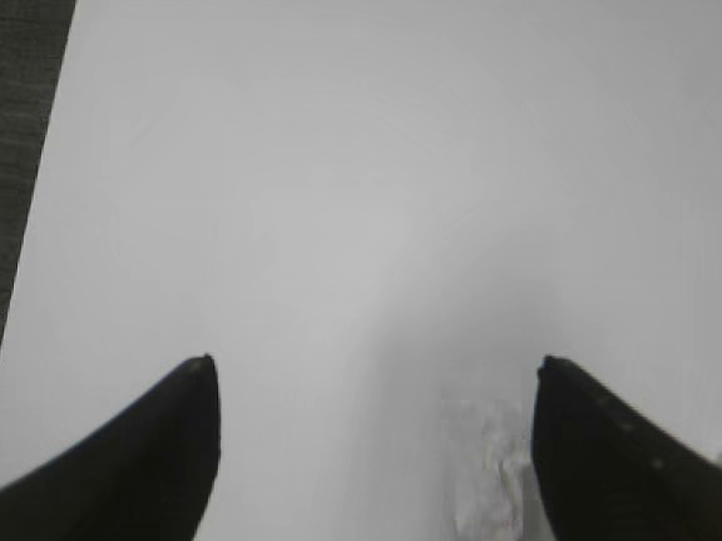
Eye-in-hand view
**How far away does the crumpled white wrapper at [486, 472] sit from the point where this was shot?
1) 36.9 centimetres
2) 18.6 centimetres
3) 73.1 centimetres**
1

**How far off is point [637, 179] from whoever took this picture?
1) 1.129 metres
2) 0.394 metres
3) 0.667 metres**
2

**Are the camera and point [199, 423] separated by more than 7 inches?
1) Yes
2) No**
2

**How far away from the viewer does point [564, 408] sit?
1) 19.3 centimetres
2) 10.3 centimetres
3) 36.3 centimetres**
2

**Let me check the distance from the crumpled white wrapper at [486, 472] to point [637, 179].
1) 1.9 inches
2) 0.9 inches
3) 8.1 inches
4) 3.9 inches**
3

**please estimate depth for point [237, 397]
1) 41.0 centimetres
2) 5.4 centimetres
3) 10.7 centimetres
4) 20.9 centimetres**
1

